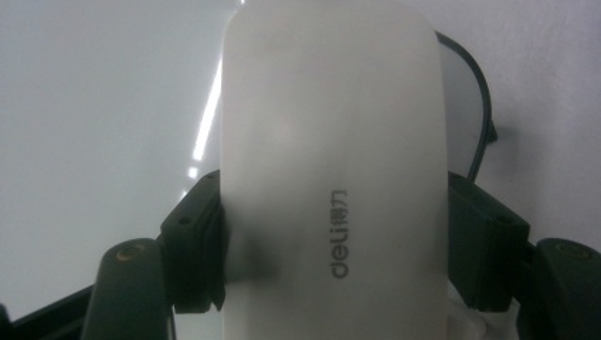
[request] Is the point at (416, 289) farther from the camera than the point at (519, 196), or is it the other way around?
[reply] the point at (519, 196)
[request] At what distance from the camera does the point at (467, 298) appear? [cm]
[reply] 7.2 cm
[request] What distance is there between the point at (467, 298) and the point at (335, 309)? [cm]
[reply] 3.1 cm
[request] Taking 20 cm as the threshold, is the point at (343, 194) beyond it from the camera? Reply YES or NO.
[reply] NO
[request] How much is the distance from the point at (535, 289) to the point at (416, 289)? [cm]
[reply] 2.5 cm
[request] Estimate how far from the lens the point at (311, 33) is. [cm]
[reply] 7.9 cm
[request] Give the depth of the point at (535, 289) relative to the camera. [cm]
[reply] 6.0 cm
